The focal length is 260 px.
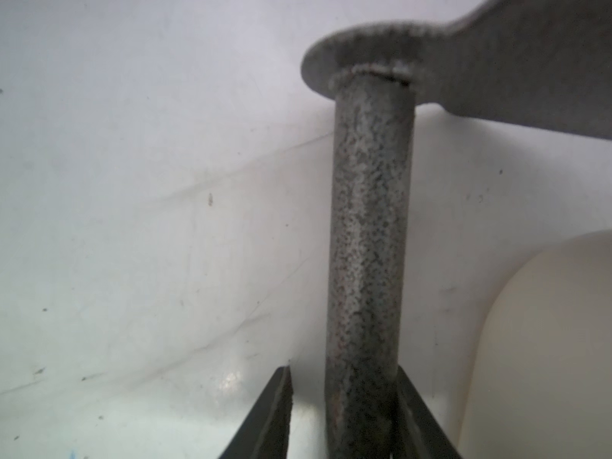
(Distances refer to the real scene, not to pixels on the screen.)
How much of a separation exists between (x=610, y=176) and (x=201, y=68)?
15.7 cm

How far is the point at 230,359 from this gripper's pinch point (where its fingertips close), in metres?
0.04

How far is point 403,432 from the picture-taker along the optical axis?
0.07 m

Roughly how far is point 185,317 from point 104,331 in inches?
1.04

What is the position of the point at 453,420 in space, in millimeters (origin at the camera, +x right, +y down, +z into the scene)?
(61, 73, 101)

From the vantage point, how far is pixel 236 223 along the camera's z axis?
3.60 inches

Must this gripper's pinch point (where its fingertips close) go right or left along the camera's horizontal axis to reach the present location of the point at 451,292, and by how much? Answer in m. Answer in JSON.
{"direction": "right", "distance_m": 0.049}

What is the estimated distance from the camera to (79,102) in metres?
0.09

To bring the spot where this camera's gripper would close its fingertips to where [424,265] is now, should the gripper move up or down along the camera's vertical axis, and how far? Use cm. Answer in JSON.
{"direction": "up", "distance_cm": 3.8}

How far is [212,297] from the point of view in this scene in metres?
0.09

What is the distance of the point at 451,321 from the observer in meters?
0.10

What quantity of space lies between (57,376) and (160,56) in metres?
0.10

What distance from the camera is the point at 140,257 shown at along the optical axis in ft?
0.30

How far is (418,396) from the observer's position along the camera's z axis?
0.244 ft

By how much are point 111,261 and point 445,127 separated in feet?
0.40

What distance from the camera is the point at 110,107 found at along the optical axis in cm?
8.6

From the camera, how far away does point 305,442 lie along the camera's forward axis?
101mm

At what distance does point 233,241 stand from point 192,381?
5.1cm

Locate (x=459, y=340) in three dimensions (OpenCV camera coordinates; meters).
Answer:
(0.062, 0.042, 0.098)

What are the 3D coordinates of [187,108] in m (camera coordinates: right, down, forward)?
(-0.038, -0.037, 0.087)

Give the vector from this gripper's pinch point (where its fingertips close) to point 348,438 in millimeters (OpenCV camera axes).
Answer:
(3, 2, -26)

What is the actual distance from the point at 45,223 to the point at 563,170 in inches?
7.23
